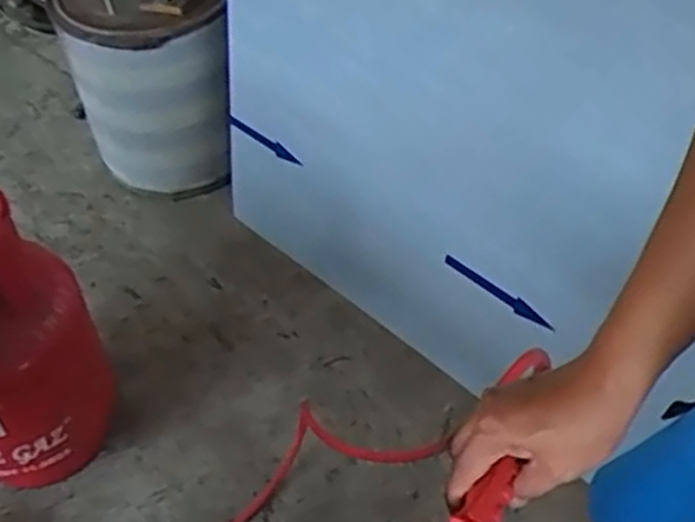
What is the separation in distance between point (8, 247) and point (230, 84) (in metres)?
0.69

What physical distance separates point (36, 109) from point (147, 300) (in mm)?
771

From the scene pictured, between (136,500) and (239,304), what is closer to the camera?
(136,500)

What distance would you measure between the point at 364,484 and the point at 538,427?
93.5 cm

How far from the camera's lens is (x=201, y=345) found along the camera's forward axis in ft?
5.14

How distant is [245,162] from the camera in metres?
1.68

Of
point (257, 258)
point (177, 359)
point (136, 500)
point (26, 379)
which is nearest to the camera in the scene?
point (26, 379)

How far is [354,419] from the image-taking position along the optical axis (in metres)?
1.50

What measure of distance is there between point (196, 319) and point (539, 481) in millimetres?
1144

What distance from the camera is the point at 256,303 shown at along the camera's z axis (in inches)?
64.98

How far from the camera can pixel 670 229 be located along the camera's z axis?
484 mm

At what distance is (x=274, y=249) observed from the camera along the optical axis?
171.1 cm

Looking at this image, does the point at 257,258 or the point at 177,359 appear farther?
the point at 257,258

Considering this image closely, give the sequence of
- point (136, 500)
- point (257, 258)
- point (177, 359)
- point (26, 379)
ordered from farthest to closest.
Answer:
1. point (257, 258)
2. point (177, 359)
3. point (136, 500)
4. point (26, 379)

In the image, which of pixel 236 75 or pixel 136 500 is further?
pixel 236 75

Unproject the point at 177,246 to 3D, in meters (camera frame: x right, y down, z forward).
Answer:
(-0.395, -0.034, 1.818)

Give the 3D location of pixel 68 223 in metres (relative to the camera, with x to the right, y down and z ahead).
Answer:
(-0.654, -0.089, 1.832)

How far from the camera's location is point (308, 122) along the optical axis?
1560 mm

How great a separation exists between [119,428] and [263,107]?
0.68 metres

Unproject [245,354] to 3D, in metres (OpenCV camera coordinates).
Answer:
(-0.202, 0.183, 1.549)

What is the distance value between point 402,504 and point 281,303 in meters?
0.49

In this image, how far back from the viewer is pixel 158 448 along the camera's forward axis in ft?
4.79

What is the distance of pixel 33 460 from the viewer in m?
1.29
